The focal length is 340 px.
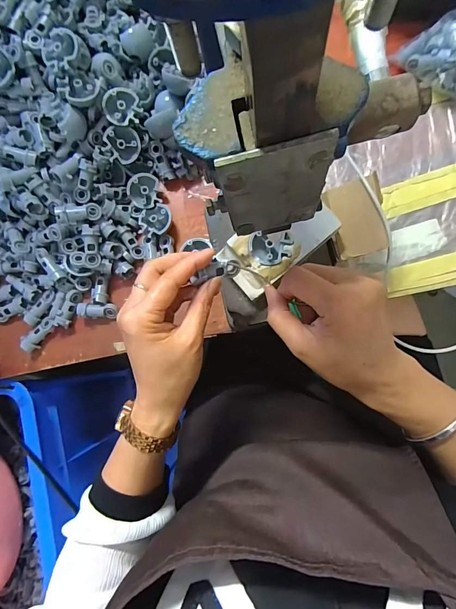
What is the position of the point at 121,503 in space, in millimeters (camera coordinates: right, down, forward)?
(-89, 165, 286)

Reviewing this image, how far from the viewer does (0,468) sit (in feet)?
1.502

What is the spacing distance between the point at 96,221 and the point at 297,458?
0.302 meters

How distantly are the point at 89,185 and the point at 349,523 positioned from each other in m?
0.372

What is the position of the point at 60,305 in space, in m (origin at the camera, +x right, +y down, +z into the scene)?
(-0.186, 0.001, 0.382)

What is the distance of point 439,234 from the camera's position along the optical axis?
1.165 ft

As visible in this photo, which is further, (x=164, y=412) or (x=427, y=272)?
(x=427, y=272)

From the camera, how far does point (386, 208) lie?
1.194ft

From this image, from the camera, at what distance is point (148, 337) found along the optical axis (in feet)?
0.814

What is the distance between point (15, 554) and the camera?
0.454 metres

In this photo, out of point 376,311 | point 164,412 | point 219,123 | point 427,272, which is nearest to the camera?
point 219,123

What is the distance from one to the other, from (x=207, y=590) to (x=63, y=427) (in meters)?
0.339

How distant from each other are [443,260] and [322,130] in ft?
0.920

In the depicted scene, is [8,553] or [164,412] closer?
[164,412]

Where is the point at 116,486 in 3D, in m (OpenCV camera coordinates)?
(-0.092, 0.149, 0.283)

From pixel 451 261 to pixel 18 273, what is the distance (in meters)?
0.471

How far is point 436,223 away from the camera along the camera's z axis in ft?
1.168

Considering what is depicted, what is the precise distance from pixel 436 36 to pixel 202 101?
1.173ft

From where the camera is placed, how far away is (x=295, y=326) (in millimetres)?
256

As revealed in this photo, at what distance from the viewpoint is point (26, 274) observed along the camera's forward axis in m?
0.393

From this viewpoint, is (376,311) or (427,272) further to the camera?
(427,272)

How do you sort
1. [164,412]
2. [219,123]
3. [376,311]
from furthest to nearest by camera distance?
[164,412], [376,311], [219,123]

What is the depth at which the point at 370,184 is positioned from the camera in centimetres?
32.3
